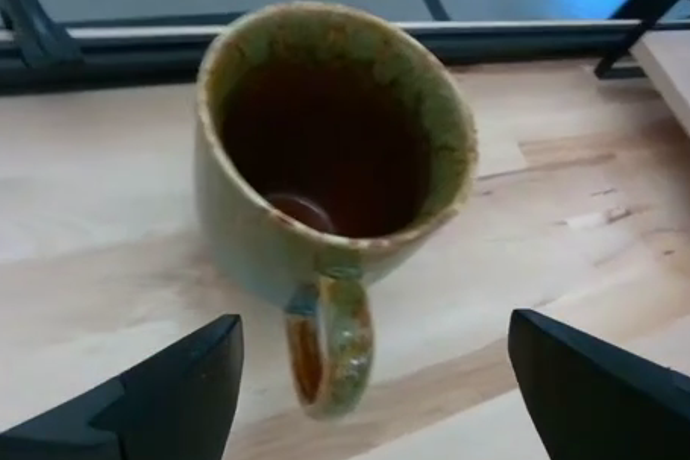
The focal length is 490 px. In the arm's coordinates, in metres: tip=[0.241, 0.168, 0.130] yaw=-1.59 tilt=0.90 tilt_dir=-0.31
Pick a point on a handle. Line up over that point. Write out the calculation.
Handle: pixel (329, 316)
Spot straight below the gripper: (309, 383)
Offset right in the image ≈ 0.003 m
Offset up in the image ≈ 0.018 m
Image right, in the arm's axes = (cos(yaw), sin(yaw)) = (cos(-1.59), sin(-1.59)) = (-0.019, -1.000)
Image up, in the arm's axes = (-sin(yaw), cos(yaw)) = (1.000, -0.019)
Move = offset right × image right + offset up × image up = 0.003 × (-0.019, -1.000) + 0.018 × (1.000, -0.019) = (0.018, -0.003) m
Target = tip + move = (0.241, 0.168) + (0.018, -0.003) = (0.259, 0.165) m
Distance to move = √(0.018² + (-0.003)²) = 0.018 m
Lined up before moving (within 0.02 m)? 0.018 < 0.02, so yes
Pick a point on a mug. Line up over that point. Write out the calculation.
Mug: pixel (335, 158)
Spot straight below the gripper: (309, 383)
Offset right in the image ≈ 0.023 m
Offset up in the image ≈ 0.117 m
Image right, in the arm's axes = (cos(yaw), sin(yaw)) = (cos(-1.59), sin(-1.59)) = (-0.019, -1.000)
Image up, in the arm's axes = (-sin(yaw), cos(yaw)) = (1.000, -0.019)
Move = offset right × image right + offset up × image up = 0.023 × (-0.019, -1.000) + 0.117 × (1.000, -0.019) = (0.117, -0.025) m
Target = tip + move = (0.241, 0.168) + (0.117, -0.025) = (0.358, 0.143) m
Distance to move = √(0.117² + (-0.025)²) = 0.120 m
Lined up before moving (within 0.02 m)? 0.120 ≥ 0.02, so no
